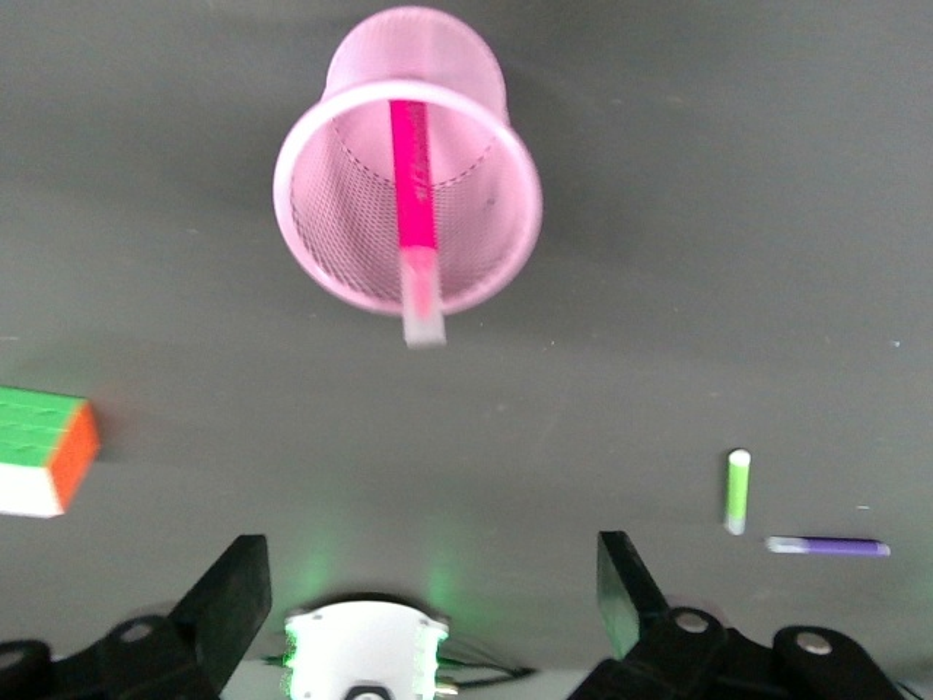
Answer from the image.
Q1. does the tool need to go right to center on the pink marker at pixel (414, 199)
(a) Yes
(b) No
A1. b

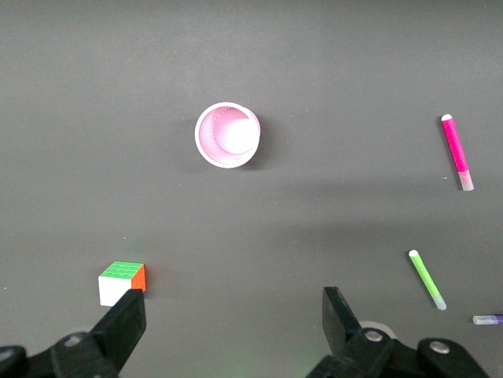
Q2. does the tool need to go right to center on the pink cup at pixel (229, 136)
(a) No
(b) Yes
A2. a

